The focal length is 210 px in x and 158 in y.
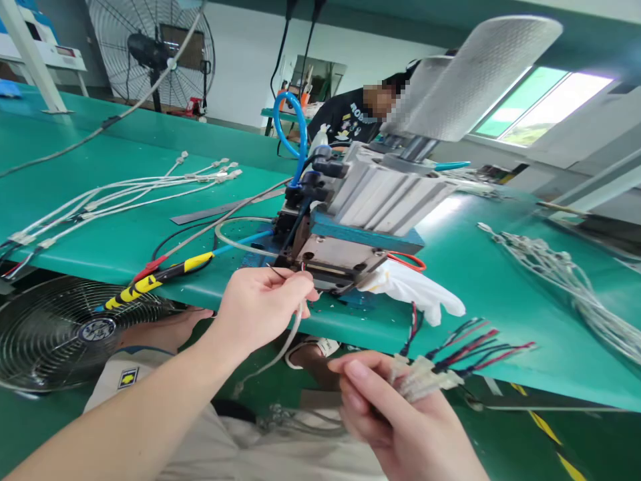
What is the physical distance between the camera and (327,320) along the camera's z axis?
254 millimetres

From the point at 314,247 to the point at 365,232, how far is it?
0.168ft

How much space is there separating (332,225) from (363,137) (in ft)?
4.667

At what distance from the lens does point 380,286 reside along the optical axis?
240 millimetres

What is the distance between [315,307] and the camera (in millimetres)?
264

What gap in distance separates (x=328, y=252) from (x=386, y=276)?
0.252 feet

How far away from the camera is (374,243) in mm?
166

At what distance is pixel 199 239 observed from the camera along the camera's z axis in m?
0.290

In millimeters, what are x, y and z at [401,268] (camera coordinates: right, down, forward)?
(80, 39, 248)

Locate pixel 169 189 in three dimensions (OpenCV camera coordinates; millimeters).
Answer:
(-310, -143, 378)

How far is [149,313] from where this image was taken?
56.4 cm

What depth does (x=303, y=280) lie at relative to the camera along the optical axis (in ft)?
0.603

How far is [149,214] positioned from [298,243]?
287 mm

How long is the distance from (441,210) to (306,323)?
0.882m

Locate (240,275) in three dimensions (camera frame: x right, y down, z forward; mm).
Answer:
(-72, 41, 179)

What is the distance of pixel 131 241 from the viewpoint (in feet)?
0.784

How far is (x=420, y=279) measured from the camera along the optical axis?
249 millimetres
